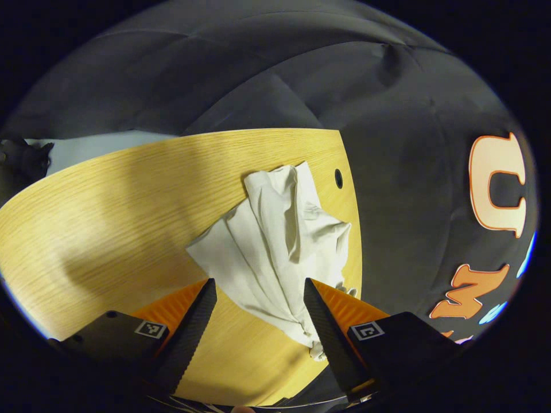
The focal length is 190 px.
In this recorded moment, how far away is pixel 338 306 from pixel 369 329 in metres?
0.034

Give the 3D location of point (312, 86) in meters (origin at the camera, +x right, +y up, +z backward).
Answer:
(0.089, 0.302, -0.323)

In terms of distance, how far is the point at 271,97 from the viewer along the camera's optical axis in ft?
1.288

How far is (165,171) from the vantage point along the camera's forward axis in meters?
0.140

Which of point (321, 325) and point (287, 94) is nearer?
point (321, 325)

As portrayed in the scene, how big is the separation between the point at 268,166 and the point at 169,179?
13.4cm

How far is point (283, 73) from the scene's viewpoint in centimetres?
31.6

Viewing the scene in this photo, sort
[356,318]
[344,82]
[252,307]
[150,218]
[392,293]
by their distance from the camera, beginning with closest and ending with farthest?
[356,318] < [150,218] < [252,307] < [344,82] < [392,293]

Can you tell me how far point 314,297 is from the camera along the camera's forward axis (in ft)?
0.351

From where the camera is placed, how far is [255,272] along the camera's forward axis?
191mm

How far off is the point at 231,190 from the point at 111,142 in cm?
63.5

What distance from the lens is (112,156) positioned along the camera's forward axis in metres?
0.102

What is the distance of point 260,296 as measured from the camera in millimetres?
193

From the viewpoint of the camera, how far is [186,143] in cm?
15.7

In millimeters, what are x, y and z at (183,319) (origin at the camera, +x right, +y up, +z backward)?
(-48, -69, -71)

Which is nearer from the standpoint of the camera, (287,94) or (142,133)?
(287,94)

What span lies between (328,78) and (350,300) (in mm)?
425
